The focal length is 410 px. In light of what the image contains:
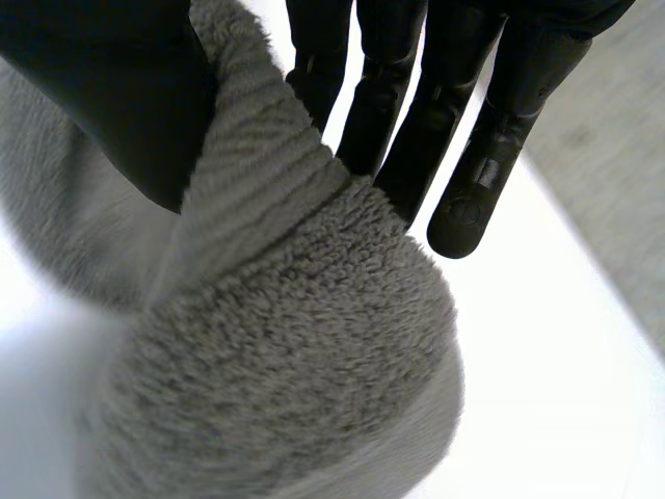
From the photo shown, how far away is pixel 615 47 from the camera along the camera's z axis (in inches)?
20.02

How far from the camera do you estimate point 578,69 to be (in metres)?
0.540

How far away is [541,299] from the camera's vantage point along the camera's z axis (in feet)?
1.420

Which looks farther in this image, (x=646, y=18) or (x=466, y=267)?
(x=646, y=18)

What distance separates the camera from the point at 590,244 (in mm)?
580

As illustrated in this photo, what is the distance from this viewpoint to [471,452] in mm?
277

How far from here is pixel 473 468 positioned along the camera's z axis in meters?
0.271

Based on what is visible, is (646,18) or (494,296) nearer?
(494,296)

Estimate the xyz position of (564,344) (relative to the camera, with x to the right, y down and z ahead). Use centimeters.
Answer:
(24.2, 10.1, 41.7)

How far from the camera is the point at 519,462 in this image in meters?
0.297

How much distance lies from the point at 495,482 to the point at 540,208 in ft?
1.300

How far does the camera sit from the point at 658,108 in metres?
0.495

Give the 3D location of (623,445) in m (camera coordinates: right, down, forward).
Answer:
(0.284, 0.192, 0.390)

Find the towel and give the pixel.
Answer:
[301,343]

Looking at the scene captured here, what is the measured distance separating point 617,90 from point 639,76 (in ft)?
0.082

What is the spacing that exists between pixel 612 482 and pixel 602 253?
1.076ft

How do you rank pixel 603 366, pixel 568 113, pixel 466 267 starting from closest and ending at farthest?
pixel 466 267
pixel 603 366
pixel 568 113

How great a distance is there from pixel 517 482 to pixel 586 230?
1.379 ft
